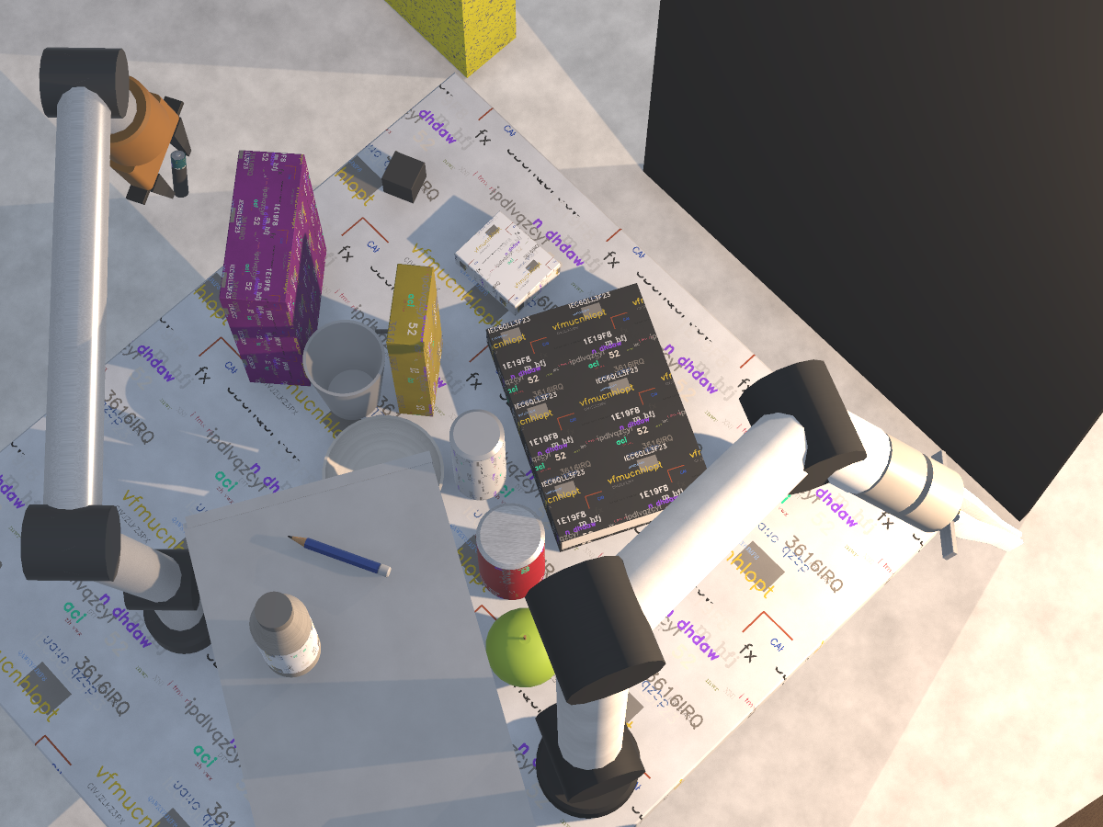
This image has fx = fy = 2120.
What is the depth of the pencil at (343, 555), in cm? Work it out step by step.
Real span: about 9.4 cm
Edges: (288, 536), (389, 572)
Span in pixels = sqrt((389 - 288)^2 + (572 - 536)^2) = 107 px
Distance = focal length * real span / span in pixels = 2120 * 9.4 / 107 = 186.2 cm
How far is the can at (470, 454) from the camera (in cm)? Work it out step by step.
Real span: about 5.1 cm
Edges: (451, 456), (504, 452)
Span in pixels = sqrt((504 - 451)^2 + (456 - 452)^2) = 53 px
Distance = focal length * real span / span in pixels = 2120 * 5.1 / 53 = 204.0 cm
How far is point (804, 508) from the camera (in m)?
2.148
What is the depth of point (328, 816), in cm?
175.9
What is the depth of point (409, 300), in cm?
200.7
